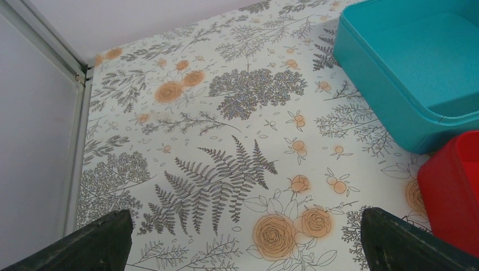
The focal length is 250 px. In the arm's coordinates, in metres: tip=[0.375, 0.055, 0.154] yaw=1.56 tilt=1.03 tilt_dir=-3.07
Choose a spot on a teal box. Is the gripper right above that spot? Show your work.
Teal box: at (406, 52)
Spot straight below the gripper: (270, 264)
Gap right in the picture ≈ 0.194 m
Gap up in the picture ≈ 0.239 m
Picture right, in the arm's axes = (cos(yaw), sin(yaw)) = (cos(1.56), sin(1.56)) = (0.011, 1.000)
Picture up, in the arm's axes = (-sin(yaw), cos(yaw)) = (-1.000, 0.011)
Move = gap right × picture right + gap up × picture up = 0.194 × (0.011, 1.000) + 0.239 × (-1.000, 0.011) = (-0.237, 0.197) m
Goal = tip + move = (0.375, 0.055) + (-0.237, 0.197) = (0.138, 0.252) m
Distance to move = √((-0.237)² + 0.197²) = 0.308 m
Lined up (within 0.02 m)? 0.308 ≥ 0.02, so no
